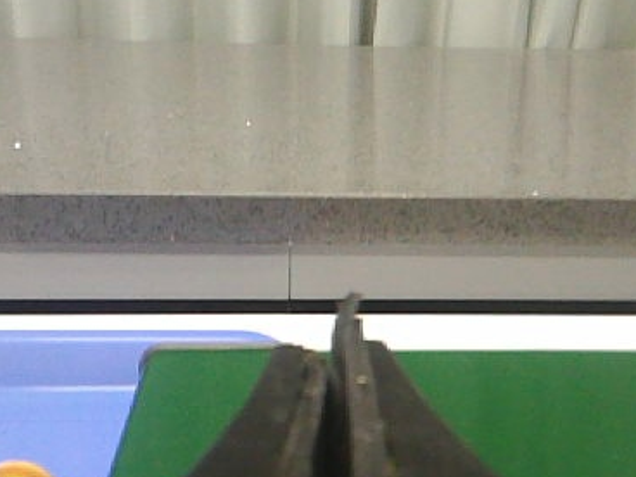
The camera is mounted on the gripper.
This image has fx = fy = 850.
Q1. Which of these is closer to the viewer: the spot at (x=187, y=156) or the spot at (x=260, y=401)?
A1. spot at (x=260, y=401)

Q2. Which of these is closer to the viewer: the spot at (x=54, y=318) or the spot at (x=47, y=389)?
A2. spot at (x=47, y=389)

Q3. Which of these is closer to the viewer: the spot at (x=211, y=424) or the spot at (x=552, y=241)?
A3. spot at (x=211, y=424)

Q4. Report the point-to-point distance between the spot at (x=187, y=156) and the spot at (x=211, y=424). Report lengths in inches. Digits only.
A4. 13.1

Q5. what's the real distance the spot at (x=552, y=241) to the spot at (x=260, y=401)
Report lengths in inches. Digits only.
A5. 21.5

